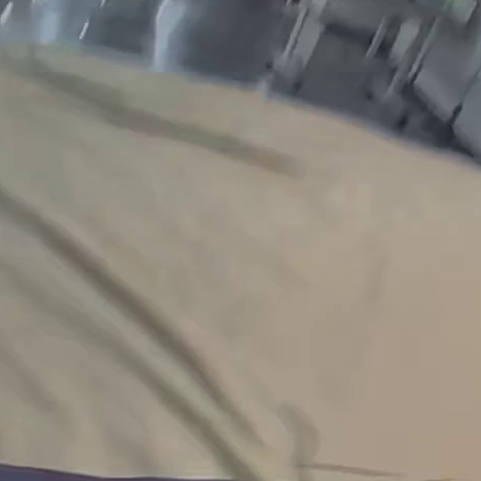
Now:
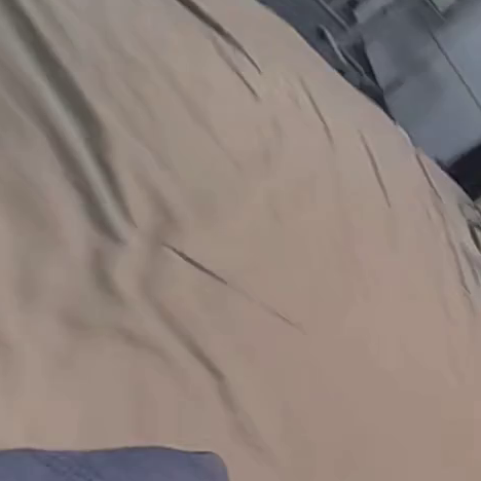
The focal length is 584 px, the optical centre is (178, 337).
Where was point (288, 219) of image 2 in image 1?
[420, 353]
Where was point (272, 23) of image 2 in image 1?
[322, 122]
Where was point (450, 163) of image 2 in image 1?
out of view
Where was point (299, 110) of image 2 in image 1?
[387, 212]
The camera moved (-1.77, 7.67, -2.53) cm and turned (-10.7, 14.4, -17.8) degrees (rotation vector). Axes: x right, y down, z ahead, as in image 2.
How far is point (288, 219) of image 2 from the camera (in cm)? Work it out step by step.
In image 1: (420, 353)
Lens distortion: too large to triangulate
Depth ≈ 52.8 cm
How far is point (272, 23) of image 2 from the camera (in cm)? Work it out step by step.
In image 1: (322, 122)
Lens distortion: too large to triangulate
Depth ≈ 88.0 cm
